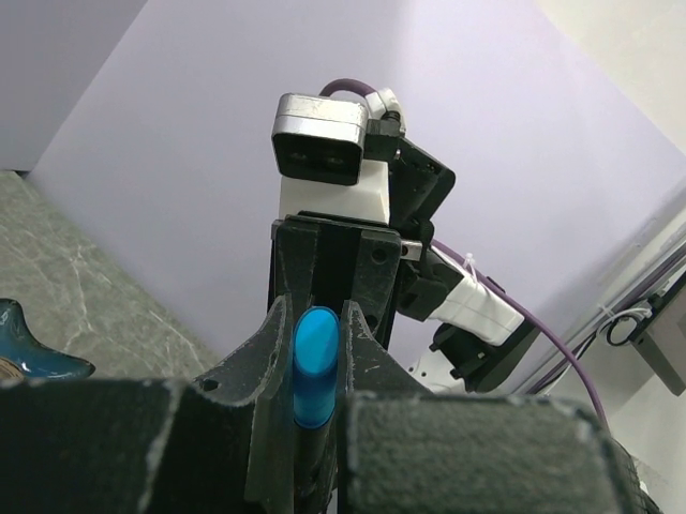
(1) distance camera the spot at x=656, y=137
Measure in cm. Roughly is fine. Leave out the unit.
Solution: 69
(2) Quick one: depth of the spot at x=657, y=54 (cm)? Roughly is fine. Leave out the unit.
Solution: 67
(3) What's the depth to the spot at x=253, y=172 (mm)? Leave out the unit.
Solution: 800
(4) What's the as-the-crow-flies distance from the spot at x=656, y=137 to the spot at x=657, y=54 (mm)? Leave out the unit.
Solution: 131
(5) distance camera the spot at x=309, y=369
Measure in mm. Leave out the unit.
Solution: 118
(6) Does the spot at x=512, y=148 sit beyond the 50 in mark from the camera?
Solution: Nope
